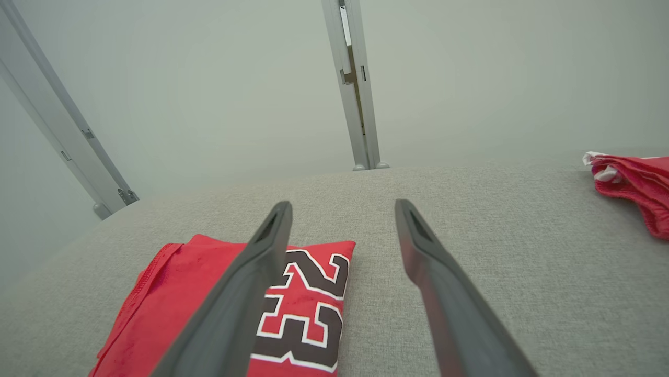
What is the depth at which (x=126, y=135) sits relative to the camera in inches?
36.00

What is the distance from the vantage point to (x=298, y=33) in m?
0.618

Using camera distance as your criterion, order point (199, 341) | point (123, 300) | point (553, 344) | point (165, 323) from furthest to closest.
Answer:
point (123, 300), point (165, 323), point (553, 344), point (199, 341)

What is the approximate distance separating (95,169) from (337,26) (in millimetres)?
1102

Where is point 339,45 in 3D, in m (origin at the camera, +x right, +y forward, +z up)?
(0.012, 0.616, 0.337)

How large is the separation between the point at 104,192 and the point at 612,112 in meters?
1.698

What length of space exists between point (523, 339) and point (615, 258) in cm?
11.6

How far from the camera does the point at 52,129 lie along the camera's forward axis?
0.943m

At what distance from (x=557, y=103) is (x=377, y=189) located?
520 mm

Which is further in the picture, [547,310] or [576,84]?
[576,84]

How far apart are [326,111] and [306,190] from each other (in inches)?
14.13

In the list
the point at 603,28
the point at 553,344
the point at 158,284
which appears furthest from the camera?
the point at 603,28

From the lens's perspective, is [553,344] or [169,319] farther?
[169,319]

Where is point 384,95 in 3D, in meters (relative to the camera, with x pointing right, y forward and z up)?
(0.124, 0.650, 0.230)

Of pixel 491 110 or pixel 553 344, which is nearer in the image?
pixel 553 344

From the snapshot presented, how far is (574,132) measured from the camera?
0.592 meters

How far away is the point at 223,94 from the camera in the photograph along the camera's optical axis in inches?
29.32

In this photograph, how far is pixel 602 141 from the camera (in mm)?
585

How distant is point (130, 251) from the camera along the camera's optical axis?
1.226 ft

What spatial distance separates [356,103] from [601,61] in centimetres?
52.8

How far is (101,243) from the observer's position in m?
0.428

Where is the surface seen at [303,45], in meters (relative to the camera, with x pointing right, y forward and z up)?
(-0.075, 0.630, 0.347)

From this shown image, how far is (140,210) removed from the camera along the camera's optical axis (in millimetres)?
521
